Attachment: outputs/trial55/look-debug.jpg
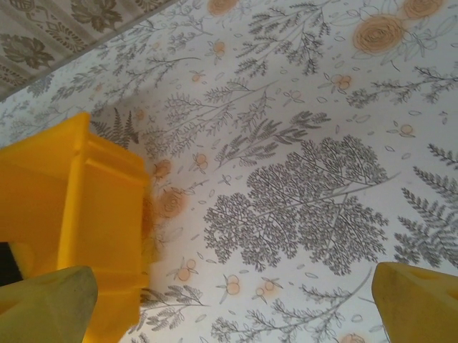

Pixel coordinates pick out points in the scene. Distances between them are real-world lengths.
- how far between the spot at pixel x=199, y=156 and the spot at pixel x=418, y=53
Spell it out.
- Twenty-one centimetres
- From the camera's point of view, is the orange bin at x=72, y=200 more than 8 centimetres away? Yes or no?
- Yes
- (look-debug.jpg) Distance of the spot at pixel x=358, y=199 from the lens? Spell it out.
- Twenty-one centimetres
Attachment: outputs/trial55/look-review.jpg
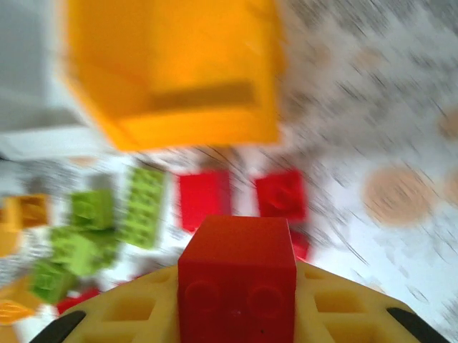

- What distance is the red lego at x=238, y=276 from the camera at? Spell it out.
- Seven centimetres
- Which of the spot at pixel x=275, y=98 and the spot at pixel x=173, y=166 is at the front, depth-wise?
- The spot at pixel x=275, y=98
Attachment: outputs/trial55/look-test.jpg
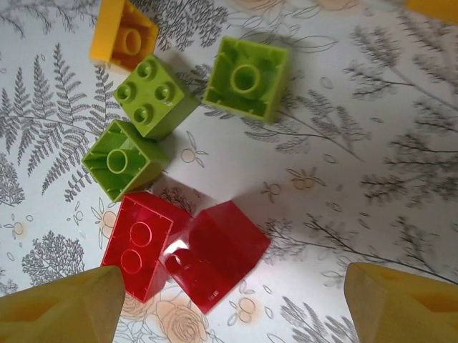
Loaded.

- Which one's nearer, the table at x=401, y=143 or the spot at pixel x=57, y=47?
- The table at x=401, y=143
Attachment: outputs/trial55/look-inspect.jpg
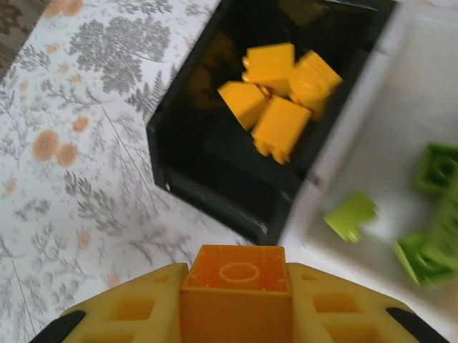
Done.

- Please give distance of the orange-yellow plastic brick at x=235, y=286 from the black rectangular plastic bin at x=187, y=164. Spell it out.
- Eighteen centimetres
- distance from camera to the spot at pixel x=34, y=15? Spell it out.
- Forty-six centimetres
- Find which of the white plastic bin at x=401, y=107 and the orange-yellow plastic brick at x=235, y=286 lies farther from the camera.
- The white plastic bin
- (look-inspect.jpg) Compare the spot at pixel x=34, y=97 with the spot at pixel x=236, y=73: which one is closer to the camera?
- The spot at pixel x=236, y=73
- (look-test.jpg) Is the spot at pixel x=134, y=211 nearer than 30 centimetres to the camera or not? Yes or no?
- Yes
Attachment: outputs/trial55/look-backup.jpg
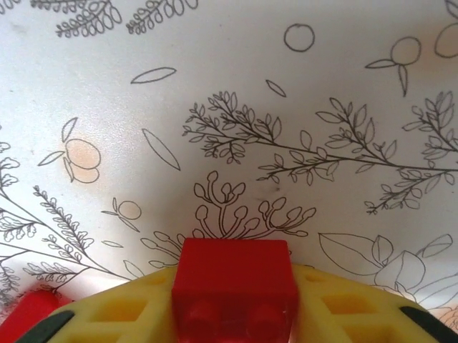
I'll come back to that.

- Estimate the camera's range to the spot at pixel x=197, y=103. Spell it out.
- Seven centimetres
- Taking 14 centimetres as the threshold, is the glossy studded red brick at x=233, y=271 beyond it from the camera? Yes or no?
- No
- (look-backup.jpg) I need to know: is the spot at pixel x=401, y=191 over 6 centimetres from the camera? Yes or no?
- Yes
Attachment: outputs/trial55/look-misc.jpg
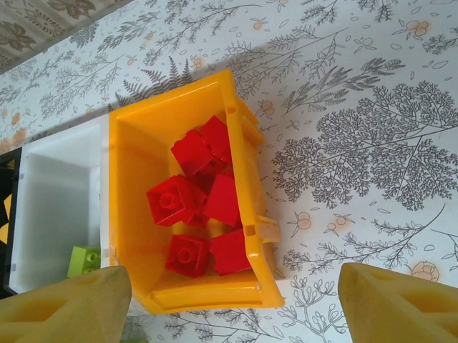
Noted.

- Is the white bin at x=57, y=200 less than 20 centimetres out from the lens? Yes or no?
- No
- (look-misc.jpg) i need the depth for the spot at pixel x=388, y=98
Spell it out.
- Twenty-four centimetres
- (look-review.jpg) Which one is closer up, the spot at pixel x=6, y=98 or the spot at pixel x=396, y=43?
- The spot at pixel x=396, y=43
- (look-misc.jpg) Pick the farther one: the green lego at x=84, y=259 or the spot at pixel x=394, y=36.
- The green lego at x=84, y=259
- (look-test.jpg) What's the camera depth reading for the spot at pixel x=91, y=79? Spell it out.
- Eighteen centimetres
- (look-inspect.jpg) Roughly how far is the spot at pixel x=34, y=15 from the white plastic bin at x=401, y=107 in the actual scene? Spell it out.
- Fifty-six centimetres
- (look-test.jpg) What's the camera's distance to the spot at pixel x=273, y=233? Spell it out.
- Fourteen centimetres
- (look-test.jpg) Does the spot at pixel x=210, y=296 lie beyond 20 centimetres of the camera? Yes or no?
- No
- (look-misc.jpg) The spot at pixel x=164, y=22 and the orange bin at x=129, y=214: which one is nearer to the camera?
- The orange bin at x=129, y=214
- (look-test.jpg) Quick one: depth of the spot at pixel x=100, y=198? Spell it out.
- Eighteen centimetres
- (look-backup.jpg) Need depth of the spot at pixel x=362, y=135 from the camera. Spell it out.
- Seven centimetres
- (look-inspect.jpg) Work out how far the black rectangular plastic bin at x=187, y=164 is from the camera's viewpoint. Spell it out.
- Twenty-six centimetres
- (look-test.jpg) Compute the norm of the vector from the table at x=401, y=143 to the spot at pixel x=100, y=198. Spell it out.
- Seventeen centimetres
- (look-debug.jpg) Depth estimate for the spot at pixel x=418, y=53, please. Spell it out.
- Twenty-two centimetres
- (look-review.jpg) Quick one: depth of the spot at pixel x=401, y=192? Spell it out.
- Seventeen centimetres
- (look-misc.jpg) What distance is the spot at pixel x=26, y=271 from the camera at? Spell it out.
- Twenty-six centimetres
